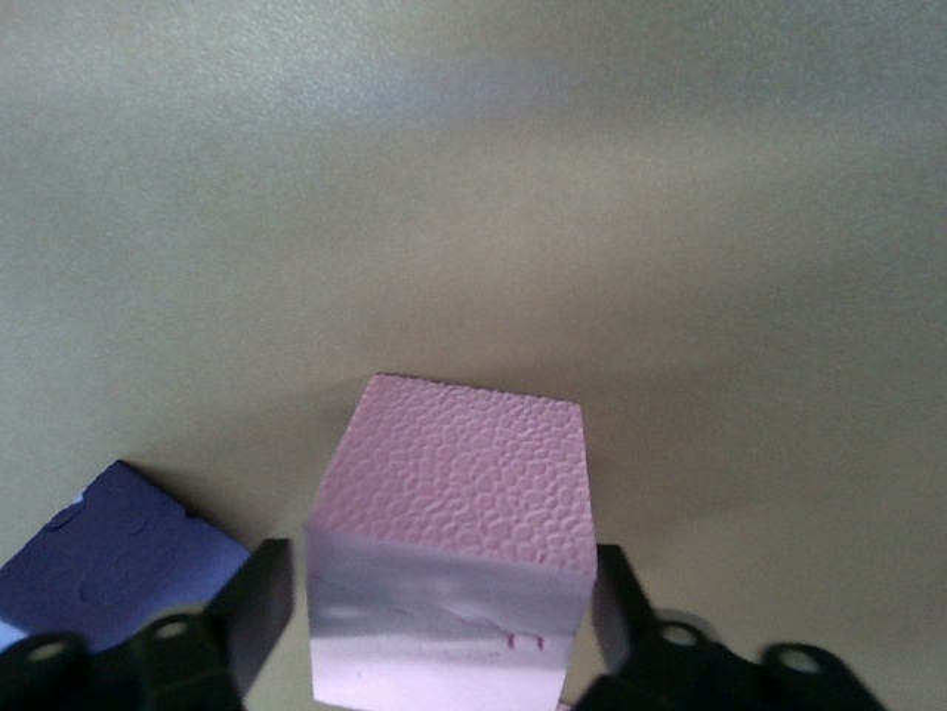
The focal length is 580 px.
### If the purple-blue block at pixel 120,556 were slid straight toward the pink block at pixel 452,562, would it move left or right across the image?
Right

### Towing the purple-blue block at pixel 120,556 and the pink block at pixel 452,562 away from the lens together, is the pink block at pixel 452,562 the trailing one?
Yes

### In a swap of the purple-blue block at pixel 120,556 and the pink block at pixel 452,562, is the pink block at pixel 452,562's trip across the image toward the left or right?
Left

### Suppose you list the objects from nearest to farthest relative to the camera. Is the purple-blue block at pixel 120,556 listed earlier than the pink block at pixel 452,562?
No

